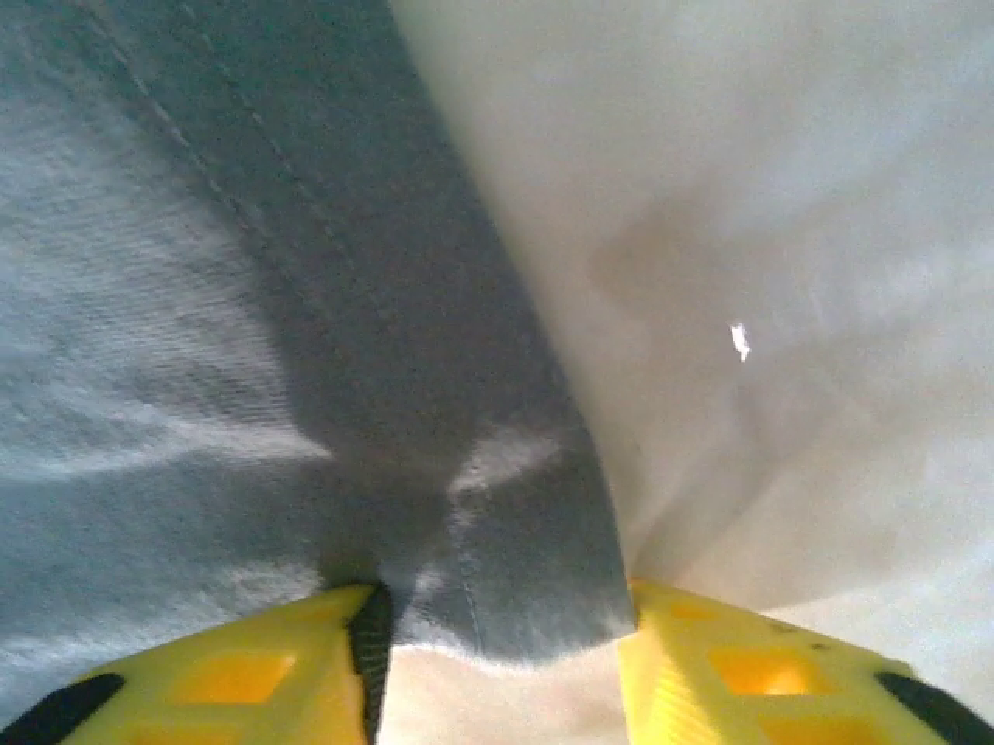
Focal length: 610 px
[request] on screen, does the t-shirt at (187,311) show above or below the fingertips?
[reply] Above.
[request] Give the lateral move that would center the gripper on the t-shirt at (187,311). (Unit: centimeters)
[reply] 3.4 cm to the left.
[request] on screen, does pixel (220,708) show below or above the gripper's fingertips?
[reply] Below.
